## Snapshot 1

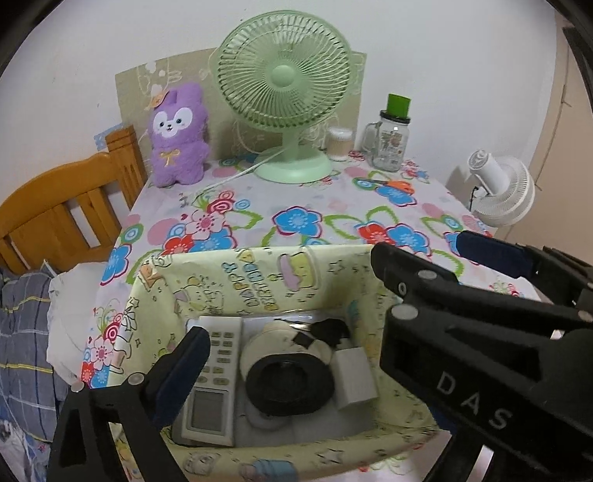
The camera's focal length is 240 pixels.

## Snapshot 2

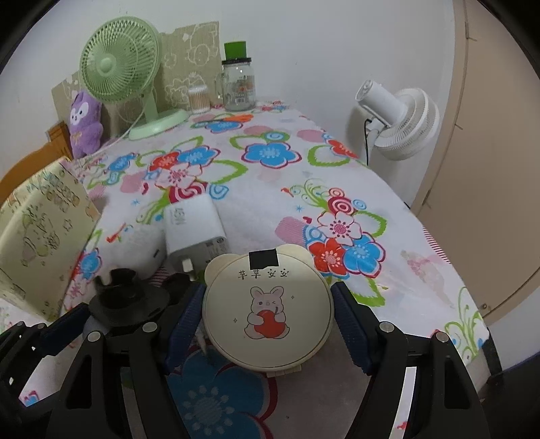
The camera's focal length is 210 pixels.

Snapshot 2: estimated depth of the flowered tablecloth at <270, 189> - 218 millimeters
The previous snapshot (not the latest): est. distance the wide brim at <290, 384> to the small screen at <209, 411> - 71 millimeters
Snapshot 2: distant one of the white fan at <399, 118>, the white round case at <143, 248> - the white fan
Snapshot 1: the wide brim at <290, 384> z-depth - 162 millimeters
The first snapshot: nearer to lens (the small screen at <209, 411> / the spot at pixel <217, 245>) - the small screen at <209, 411>
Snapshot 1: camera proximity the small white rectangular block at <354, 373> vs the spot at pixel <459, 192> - the small white rectangular block at <354, 373>
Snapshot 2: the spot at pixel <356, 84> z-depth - 562 millimeters
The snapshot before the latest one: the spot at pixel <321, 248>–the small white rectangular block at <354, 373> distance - 101 millimeters
